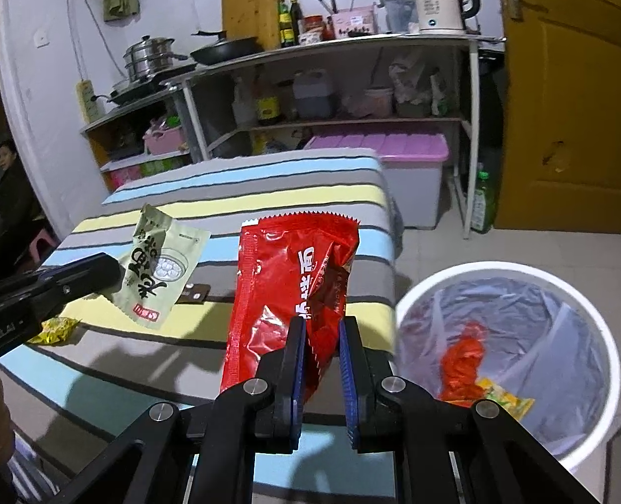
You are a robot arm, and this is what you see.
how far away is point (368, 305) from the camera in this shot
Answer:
9.4 inches.
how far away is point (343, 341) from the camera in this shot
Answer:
4.2 inches.
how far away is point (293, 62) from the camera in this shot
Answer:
45.5 inches.
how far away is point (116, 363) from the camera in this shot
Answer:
8.9 inches.
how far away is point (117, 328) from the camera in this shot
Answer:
10.3 inches.
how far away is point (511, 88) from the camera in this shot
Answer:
28.4 inches.
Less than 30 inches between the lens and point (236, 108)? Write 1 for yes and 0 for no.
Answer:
0
